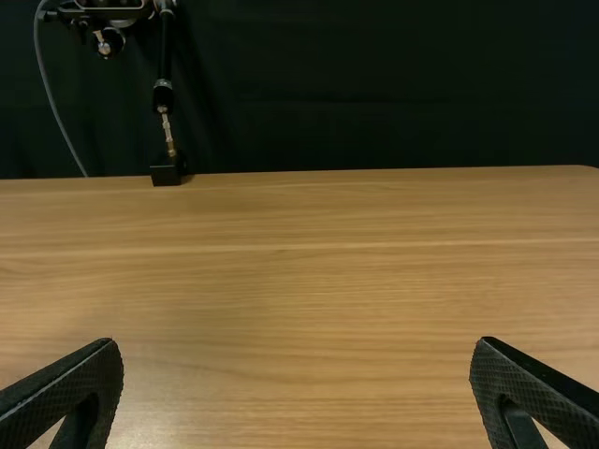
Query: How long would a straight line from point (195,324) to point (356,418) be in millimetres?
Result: 157 mm
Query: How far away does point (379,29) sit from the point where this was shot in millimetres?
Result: 605 mm
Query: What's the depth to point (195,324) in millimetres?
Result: 320 mm
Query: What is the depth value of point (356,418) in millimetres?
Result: 240 mm
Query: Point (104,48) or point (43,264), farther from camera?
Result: point (104,48)
